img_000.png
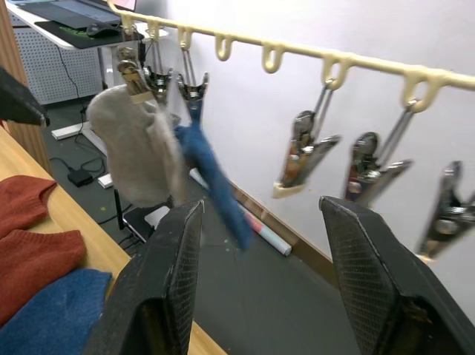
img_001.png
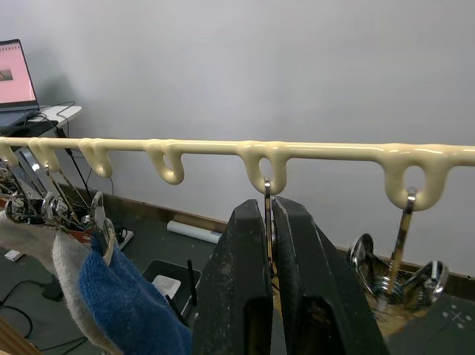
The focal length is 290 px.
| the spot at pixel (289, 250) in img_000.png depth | 1.25 m. |
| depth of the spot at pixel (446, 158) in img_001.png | 0.09 m. |
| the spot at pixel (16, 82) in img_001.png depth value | 1.01 m. |
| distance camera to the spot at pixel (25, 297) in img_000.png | 0.28 m. |
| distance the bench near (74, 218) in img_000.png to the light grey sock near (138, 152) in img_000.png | 0.13 m. |
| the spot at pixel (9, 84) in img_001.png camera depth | 1.02 m. |
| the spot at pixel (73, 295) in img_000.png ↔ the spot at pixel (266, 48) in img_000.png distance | 0.29 m. |
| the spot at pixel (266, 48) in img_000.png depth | 0.18 m. |
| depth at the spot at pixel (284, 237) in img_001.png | 0.08 m. |
